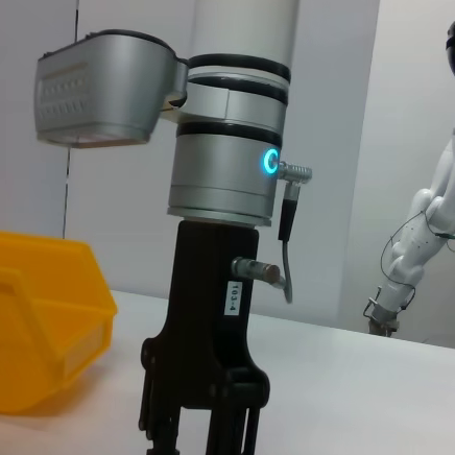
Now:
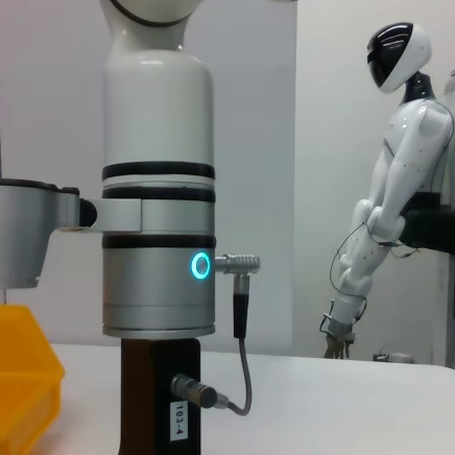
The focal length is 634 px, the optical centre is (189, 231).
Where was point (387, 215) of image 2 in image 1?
[448, 206]
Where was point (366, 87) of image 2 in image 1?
[441, 74]
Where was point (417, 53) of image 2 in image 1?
out of view
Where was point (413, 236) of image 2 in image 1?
out of view
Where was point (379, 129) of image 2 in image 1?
[448, 121]
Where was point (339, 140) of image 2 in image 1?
[406, 126]
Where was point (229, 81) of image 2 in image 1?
[303, 49]
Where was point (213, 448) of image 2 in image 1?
hidden
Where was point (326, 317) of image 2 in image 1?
[371, 302]
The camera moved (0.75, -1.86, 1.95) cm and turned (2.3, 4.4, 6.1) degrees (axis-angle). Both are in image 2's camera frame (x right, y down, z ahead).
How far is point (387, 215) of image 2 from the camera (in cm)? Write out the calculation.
Match in image 1: (448, 206)
Lens distortion: small
With the camera's turn undone = (448, 206) rotated by (-2.3, -4.4, -6.1) degrees = (390, 208)
Parallax in y = 208 - 215 = -7 px, too small to triangulate
Depth ≈ 184.8 cm
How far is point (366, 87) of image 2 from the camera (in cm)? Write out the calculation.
Match in image 1: (441, 74)
Lens distortion: small
With the camera's turn undone = (441, 74) rotated by (-2.3, -4.4, -6.1) degrees = (368, 82)
Parallax in y = 82 - 87 = -5 px, too small to triangulate
Depth ≈ 242.3 cm
